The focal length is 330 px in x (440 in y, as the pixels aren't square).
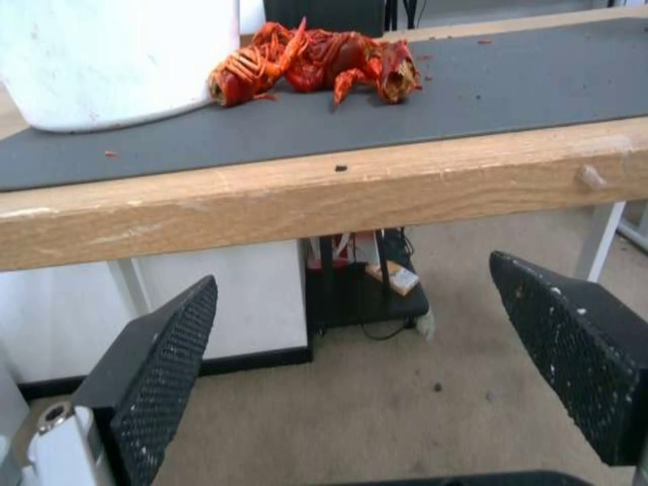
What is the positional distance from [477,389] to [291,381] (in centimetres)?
58.3

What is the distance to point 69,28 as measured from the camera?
0.693ft

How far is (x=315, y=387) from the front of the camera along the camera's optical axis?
1.052 meters

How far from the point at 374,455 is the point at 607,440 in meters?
0.904

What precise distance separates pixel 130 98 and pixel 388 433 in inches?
35.17

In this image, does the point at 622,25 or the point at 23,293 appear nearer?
the point at 622,25

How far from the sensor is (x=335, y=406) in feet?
3.275

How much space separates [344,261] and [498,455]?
0.713 m

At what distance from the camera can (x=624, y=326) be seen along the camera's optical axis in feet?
0.239

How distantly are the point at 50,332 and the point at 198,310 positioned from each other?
1.331 metres

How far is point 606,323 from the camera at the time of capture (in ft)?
0.242

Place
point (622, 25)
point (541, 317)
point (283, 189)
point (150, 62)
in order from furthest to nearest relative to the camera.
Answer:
point (622, 25) > point (150, 62) > point (283, 189) > point (541, 317)

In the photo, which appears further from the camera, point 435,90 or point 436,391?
point 436,391

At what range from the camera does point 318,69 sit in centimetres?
28.4

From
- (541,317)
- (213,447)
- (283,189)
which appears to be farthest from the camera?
(213,447)

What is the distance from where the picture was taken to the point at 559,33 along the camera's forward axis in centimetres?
45.8

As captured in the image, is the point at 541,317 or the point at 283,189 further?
the point at 283,189

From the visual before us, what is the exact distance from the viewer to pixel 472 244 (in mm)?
1546

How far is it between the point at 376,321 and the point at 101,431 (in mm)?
1128

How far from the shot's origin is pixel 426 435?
0.908m

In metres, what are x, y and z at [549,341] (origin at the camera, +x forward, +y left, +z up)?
(0.087, -0.060, -0.019)

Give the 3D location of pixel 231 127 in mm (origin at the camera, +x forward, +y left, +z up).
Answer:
(228, 64, 61)

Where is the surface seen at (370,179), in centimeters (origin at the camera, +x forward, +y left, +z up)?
(15.4, -2.2, 2.3)
